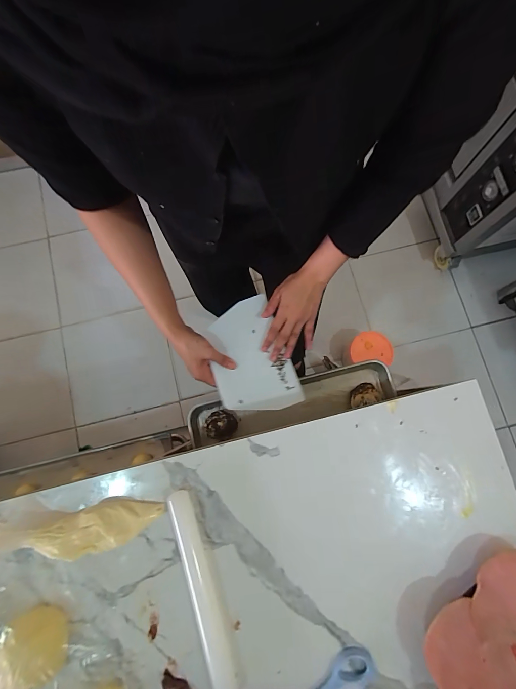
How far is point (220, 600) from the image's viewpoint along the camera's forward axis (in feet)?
1.184

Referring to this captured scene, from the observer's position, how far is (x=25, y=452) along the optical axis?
1238mm

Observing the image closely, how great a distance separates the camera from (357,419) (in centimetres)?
40.7

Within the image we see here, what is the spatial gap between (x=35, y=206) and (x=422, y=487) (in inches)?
74.09

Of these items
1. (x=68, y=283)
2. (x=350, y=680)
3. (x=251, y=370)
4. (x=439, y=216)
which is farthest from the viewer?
(x=68, y=283)

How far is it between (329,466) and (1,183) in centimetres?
188.6

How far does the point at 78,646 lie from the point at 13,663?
58 mm

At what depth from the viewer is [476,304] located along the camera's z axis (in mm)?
1309

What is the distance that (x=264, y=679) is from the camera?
1.129 feet

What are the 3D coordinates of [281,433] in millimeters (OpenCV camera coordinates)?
(31, 116, 404)

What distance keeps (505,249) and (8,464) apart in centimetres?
224.8

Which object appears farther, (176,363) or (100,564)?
(176,363)

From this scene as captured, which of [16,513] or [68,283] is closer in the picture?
[16,513]

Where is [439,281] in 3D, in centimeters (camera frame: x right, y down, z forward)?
(78.3, -26.7, 134.9)

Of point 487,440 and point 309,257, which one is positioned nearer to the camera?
point 487,440

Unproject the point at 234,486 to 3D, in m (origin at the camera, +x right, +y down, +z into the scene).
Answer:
(-0.029, 0.179, 0.392)

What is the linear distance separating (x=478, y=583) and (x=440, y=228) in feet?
3.992

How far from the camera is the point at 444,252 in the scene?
1.213 m

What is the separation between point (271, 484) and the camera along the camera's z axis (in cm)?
39.2

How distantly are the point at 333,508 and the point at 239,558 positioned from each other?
0.129 metres

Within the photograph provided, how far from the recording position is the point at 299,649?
14.00 inches

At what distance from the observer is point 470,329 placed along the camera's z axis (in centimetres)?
129.3

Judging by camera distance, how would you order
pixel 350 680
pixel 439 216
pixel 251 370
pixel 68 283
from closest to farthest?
1. pixel 350 680
2. pixel 251 370
3. pixel 439 216
4. pixel 68 283
